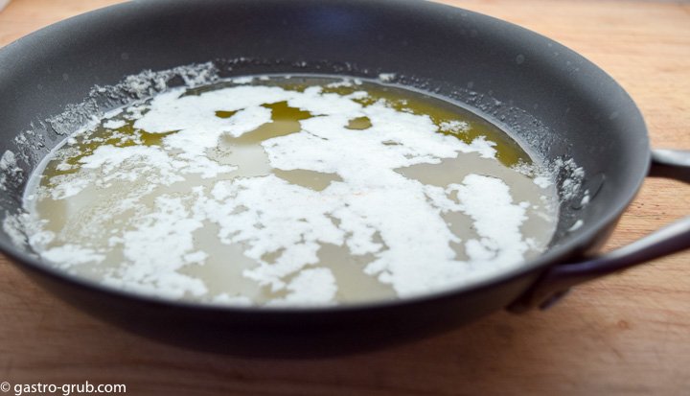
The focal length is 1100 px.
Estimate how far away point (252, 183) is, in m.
0.43
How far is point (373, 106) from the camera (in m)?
0.49
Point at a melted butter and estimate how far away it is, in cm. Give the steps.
Position in the image: (260, 165)
Edges: (34, 211), (551, 192)
Apparent size = √((551 - 34)² + (211 - 192)²) = 517 px
Physical size ≈ 20.0 cm
Distance from the camera = focal length × physical size / apparent size = 1100 × 20.0 / 517 = 42.6 cm
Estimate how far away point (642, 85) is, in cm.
52.9
